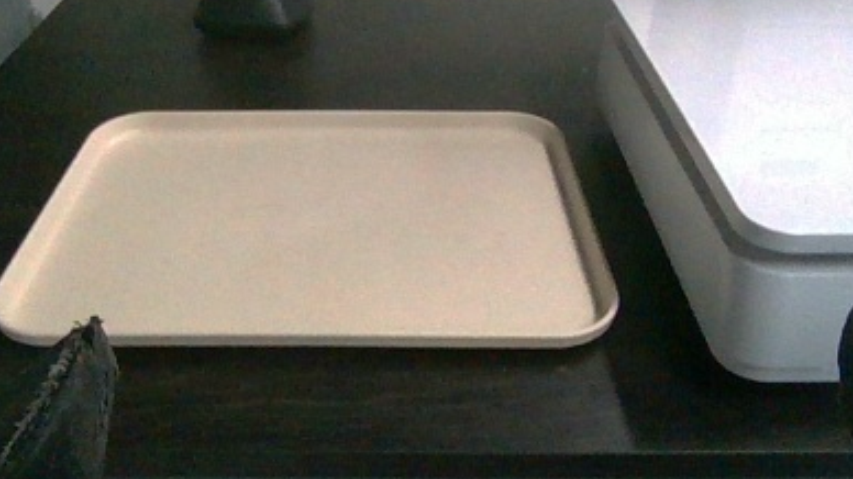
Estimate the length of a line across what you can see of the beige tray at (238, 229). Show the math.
Real span ≈ 30.3 cm
Opposite edges: (31, 229), (592, 229)
Span in the image = 592 - 31 = 561 px
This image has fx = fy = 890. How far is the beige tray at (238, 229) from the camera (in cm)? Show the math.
Distance from the camera = focal length · real span / span in the image = 890 · 30.3 / 561 = 48.1 cm
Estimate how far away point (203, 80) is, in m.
0.666
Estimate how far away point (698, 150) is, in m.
0.399
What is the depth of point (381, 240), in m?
0.482
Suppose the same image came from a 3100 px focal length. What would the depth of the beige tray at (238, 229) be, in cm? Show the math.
Distance from the camera = focal length · real span / span in the image = 3100 · 30.3 / 561 = 167.4 cm
